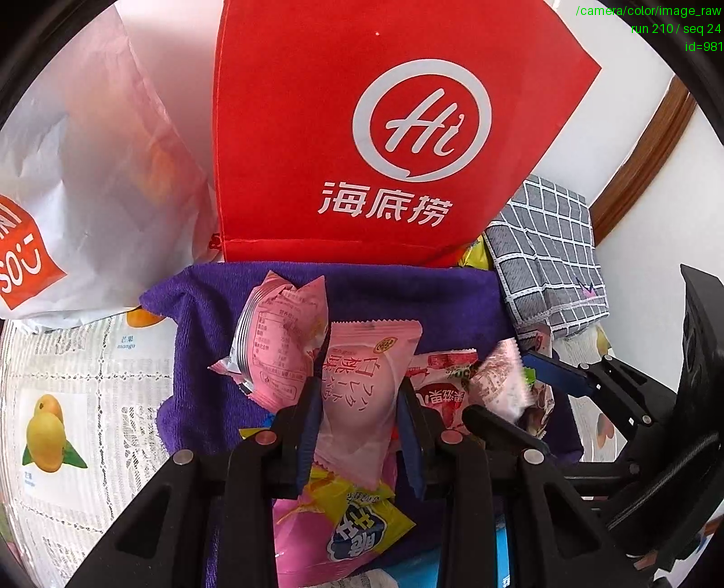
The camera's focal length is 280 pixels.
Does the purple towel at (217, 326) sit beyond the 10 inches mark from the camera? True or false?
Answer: False
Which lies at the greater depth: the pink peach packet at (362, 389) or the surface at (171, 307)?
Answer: The surface at (171, 307)
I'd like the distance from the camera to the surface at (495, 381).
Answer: 6.5 inches
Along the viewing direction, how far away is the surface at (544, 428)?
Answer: 8.3 inches
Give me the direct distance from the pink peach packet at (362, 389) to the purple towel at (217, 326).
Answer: 4.6 inches
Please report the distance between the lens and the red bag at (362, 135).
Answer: 5.0 inches
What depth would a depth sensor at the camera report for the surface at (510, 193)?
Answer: 7.6 inches
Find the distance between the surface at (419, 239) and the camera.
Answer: 8.6 inches
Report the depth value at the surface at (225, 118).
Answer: 3.9 inches
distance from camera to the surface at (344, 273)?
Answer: 8.3 inches
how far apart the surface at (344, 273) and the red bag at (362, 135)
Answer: 4.2 inches
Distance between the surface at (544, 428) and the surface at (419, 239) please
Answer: 8.6 inches
